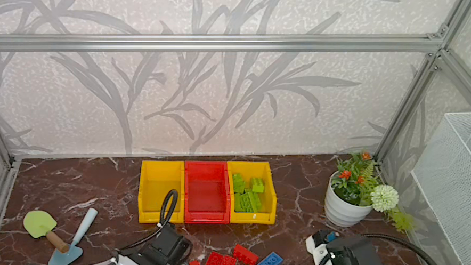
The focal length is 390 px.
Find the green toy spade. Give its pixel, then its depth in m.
(37, 223), 1.074 m
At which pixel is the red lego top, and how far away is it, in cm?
(242, 254), 98.6 cm
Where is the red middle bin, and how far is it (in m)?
(206, 185), 1.194 m
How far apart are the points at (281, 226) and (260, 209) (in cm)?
7.2
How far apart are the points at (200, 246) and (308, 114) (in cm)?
51.5
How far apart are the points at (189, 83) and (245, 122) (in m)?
0.220
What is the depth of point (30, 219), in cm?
108.4
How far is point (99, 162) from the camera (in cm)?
122.0
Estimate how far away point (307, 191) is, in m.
1.161
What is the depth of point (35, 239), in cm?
104.0
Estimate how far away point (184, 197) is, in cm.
103.3
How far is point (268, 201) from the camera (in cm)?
107.0
